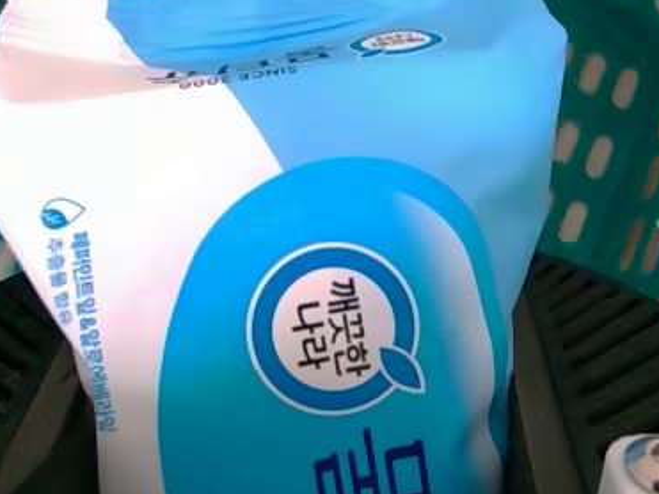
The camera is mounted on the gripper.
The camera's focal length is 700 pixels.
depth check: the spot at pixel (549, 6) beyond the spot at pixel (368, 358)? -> Yes
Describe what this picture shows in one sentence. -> A blue and white plastic pack with Korean writing lies between dark ridged gripper fingers, with a green basket wall with oval holes at the right and part of a white object in the lower right corner.
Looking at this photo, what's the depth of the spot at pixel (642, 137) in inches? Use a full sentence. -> The z-distance from the camera to the spot at pixel (642, 137) is 12.6 inches.
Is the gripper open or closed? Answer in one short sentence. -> The gripper is open.
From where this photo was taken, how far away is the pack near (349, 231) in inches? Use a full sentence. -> Looking through the camera, the pack near (349, 231) is about 3.3 inches away.
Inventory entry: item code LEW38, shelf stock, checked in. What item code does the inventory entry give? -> LEW38
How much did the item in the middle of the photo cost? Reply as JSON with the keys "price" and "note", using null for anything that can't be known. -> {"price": null, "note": "The price can't be told from this photo."}
